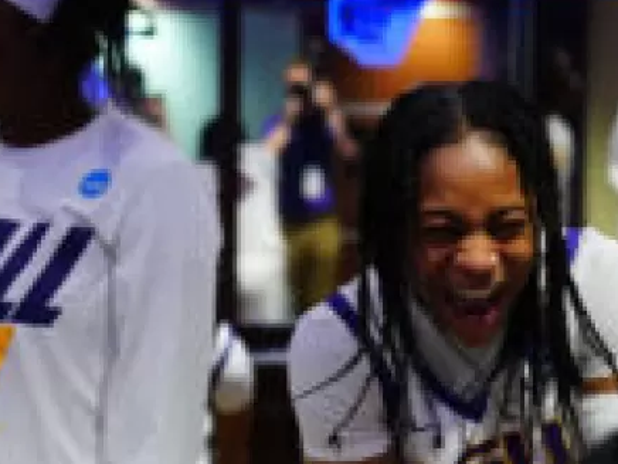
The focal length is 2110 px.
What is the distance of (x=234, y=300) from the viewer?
882 centimetres

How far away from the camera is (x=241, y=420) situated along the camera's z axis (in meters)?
4.99

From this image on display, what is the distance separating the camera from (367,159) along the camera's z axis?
264 centimetres

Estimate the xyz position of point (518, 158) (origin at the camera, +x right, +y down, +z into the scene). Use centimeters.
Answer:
(25, -9, 252)

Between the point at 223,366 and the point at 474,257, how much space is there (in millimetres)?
2428

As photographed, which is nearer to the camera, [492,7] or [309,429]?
[309,429]

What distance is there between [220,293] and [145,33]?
14.3 ft

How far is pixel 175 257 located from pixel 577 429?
0.63m

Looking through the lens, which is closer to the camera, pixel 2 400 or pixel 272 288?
pixel 2 400

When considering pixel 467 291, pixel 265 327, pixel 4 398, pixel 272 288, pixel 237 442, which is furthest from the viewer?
pixel 272 288

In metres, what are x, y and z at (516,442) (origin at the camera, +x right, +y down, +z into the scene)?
(0.25, 0.25, 2.53)

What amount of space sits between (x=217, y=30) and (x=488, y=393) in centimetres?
648

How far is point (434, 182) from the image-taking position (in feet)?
8.14

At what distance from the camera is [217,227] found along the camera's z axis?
9.86ft

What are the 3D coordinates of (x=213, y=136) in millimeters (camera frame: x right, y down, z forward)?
(-406, -403, 8972)

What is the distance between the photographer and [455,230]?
2.47 meters

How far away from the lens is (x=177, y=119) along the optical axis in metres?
9.47

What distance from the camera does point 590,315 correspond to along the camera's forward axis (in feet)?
8.46

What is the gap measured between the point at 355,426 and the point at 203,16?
6.60m

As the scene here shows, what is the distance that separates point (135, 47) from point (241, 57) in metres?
0.60

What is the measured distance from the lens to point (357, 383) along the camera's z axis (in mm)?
2525

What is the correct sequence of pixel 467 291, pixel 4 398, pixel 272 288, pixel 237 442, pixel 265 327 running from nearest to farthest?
pixel 467 291 → pixel 4 398 → pixel 237 442 → pixel 265 327 → pixel 272 288

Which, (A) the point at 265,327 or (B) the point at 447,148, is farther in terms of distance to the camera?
(A) the point at 265,327
